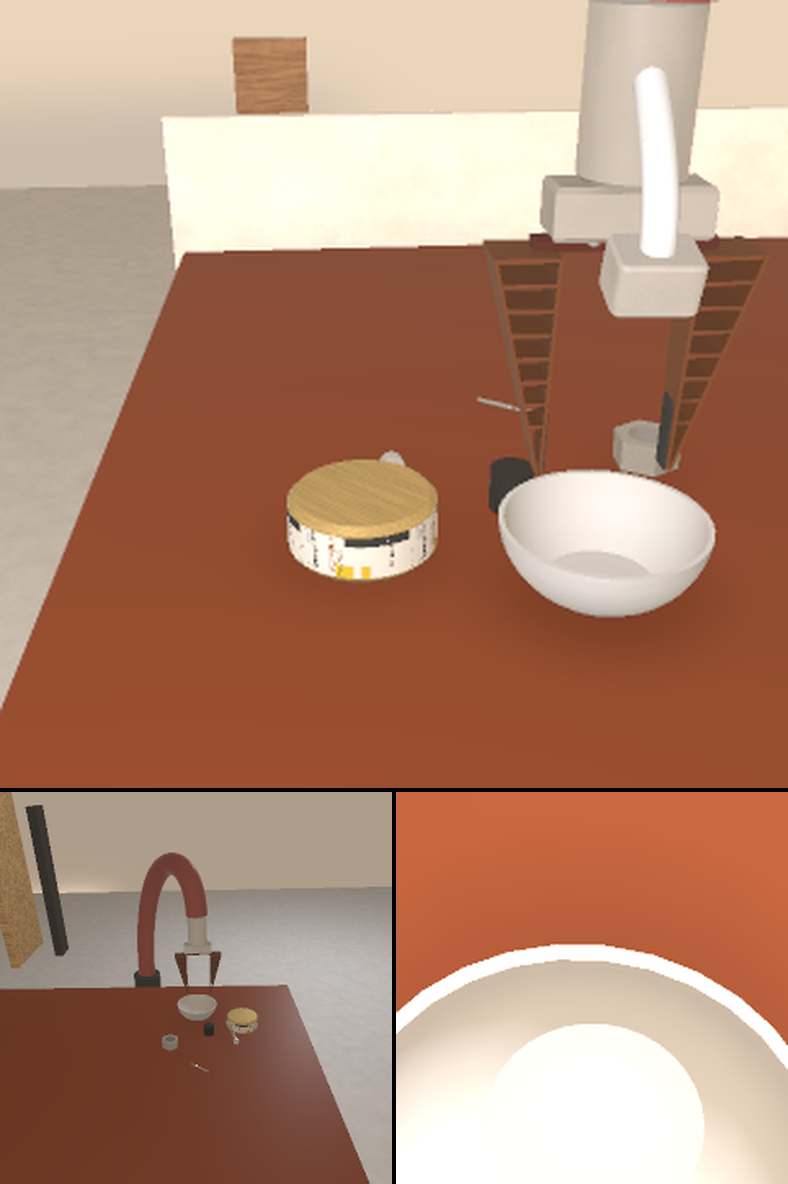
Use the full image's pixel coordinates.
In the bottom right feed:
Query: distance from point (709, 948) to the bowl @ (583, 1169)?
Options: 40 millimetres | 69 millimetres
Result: 69 millimetres
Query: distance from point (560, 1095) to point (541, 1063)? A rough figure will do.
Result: 10 millimetres.
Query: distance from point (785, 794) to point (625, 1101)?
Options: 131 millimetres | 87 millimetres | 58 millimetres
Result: 87 millimetres
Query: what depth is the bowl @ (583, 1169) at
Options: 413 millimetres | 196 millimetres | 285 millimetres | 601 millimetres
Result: 196 millimetres
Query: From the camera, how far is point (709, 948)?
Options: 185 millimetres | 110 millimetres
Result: 185 millimetres
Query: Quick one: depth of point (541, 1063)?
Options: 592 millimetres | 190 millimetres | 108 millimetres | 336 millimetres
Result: 190 millimetres
